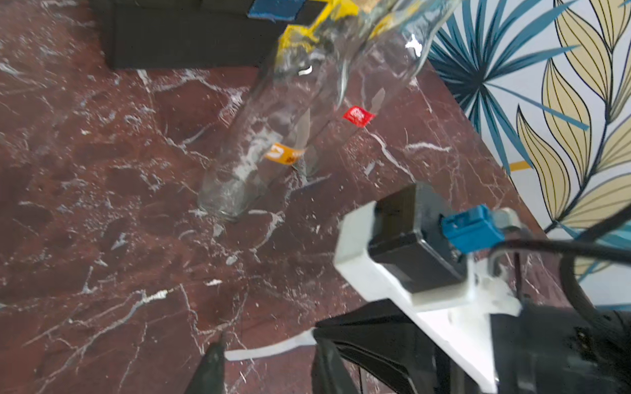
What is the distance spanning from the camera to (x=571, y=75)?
0.662 metres

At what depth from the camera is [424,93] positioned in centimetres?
70.9

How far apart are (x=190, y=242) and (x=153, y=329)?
78 millimetres

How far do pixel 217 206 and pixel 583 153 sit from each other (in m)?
0.676

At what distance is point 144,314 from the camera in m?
0.279

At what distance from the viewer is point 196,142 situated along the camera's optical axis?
371 millimetres

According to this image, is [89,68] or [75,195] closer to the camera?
[75,195]

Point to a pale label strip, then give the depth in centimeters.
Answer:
(248,354), 31.6 centimeters

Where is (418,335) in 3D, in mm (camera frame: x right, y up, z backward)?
(53, -68, -198)

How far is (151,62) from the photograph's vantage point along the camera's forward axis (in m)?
0.358

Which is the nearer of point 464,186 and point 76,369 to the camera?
point 76,369

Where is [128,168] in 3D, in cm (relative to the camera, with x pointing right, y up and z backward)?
(-18.8, 2.7, -31.6)

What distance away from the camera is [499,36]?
725mm

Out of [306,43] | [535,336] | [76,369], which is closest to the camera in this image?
[535,336]

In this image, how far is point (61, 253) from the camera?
0.849 ft

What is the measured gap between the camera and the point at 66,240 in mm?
265

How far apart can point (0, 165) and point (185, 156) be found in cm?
16.2

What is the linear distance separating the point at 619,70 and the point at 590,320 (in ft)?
2.057
